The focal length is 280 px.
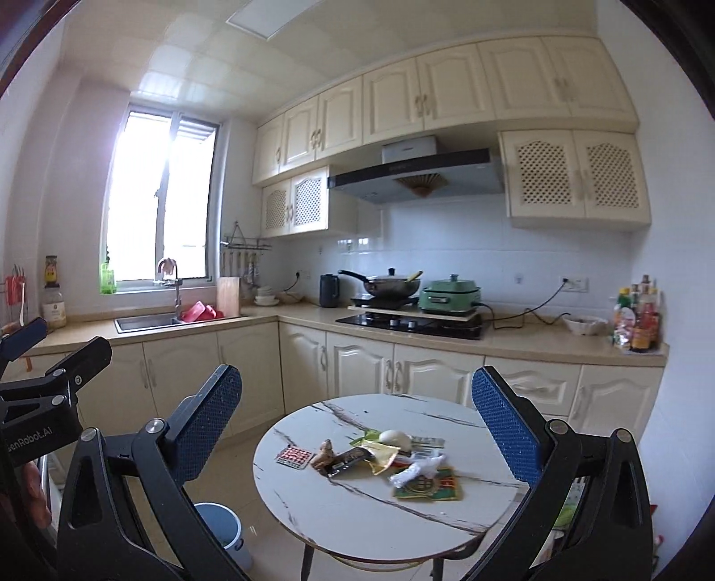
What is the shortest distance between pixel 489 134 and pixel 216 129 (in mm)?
2185

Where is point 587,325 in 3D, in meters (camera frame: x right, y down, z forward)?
(1.115, 0.175, 0.962)

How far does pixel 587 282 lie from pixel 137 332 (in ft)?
7.836

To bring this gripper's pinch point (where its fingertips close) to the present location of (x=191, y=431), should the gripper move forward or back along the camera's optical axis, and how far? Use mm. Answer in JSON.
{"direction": "back", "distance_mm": 59}

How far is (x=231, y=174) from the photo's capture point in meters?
1.997

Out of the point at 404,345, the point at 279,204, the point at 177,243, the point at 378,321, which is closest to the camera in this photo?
the point at 404,345

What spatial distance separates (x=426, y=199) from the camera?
1706mm

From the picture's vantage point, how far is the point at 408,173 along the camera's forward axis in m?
1.256

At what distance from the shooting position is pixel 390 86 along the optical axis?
4.283 feet

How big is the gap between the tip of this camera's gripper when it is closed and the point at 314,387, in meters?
1.590

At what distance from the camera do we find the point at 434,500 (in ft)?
1.190

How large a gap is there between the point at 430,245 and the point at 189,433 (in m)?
1.755

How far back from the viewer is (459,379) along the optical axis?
1068 mm

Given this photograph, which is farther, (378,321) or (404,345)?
(378,321)

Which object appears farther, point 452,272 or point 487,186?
point 452,272

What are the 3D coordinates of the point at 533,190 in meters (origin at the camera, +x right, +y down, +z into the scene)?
(0.831, -0.457, 1.027)

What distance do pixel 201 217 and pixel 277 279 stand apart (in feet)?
2.888

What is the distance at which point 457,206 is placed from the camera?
62.30 inches

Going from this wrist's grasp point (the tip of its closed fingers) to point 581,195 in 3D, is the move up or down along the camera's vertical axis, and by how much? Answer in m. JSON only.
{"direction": "up", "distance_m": 0.457}

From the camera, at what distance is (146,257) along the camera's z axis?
1587 millimetres

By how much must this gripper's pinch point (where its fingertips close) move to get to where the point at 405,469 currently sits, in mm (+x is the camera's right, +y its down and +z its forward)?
(101, 325, 332)

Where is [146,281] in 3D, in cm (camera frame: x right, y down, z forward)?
(-145.9, -5.1, 154.4)

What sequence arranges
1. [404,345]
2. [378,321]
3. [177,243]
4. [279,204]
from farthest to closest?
[279,204] → [177,243] → [378,321] → [404,345]

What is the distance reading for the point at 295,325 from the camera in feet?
5.428

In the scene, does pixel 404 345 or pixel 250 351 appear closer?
pixel 404 345

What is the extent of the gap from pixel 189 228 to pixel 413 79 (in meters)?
1.909

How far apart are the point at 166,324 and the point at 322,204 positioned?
1.282 metres
